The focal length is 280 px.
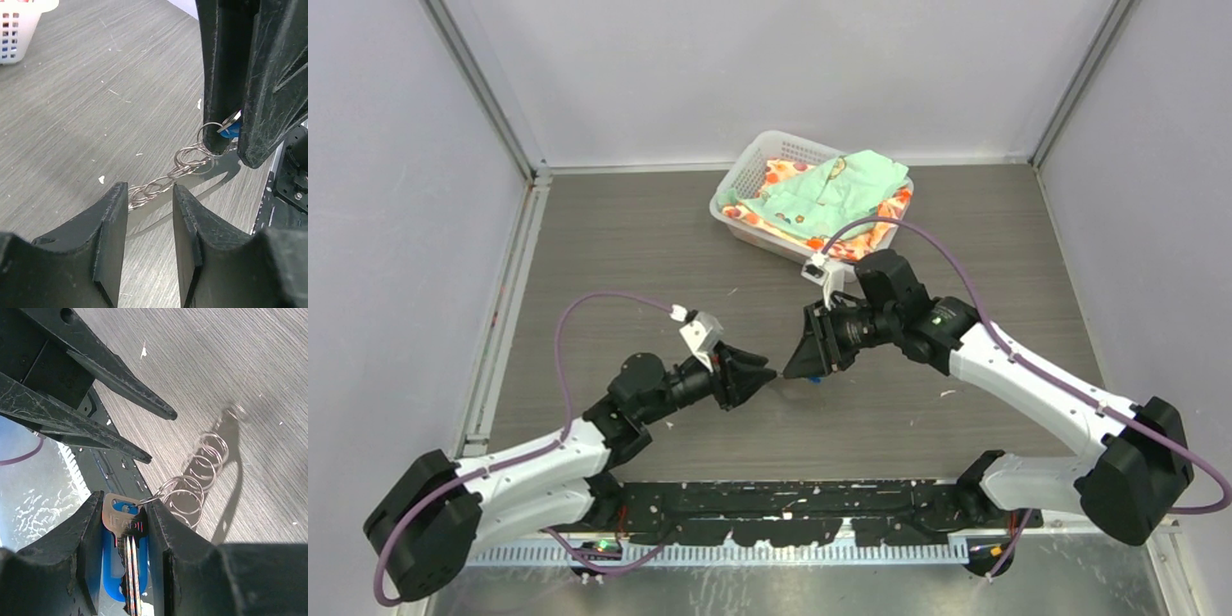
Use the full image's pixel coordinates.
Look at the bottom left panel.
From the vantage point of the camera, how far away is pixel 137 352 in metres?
0.375

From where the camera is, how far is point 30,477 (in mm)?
545

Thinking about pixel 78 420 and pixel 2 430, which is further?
pixel 2 430

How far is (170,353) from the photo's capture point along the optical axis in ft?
1.126

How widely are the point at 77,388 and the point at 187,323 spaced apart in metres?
0.198

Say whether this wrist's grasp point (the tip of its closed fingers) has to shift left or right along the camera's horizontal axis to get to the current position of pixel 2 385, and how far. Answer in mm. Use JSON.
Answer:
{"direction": "left", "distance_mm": 62}

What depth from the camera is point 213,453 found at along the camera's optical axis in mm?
314

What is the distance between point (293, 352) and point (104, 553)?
24.9 cm

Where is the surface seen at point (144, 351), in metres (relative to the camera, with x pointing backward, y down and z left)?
(-0.368, -0.146, 0.014)

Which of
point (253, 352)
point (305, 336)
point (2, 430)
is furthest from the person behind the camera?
point (2, 430)

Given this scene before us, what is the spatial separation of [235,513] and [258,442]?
0.256 feet

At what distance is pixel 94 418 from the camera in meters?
0.429

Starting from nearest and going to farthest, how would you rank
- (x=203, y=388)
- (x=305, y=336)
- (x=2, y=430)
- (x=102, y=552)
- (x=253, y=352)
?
(x=102, y=552) < (x=305, y=336) < (x=253, y=352) < (x=203, y=388) < (x=2, y=430)

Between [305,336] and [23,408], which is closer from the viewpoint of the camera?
[23,408]

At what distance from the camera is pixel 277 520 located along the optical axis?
0.908 feet

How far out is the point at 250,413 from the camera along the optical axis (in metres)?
0.289

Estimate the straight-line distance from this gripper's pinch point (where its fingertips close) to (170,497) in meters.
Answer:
0.205

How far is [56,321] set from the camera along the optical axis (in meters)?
0.140

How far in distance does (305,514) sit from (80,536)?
240 mm

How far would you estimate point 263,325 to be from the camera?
27.9cm

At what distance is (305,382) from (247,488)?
111 mm

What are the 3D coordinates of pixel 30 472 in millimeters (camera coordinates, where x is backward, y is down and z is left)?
(-545, 22, 250)

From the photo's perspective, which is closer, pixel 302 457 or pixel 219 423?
pixel 302 457

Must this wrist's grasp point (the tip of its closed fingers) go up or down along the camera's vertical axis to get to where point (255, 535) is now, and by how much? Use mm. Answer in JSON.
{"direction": "down", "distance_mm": 54}

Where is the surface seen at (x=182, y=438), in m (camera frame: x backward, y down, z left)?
(-0.337, -0.028, -0.034)

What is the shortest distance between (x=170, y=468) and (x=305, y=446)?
0.146 meters

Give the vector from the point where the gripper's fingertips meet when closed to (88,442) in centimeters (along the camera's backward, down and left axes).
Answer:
(-4.2, -3.3, 3.0)
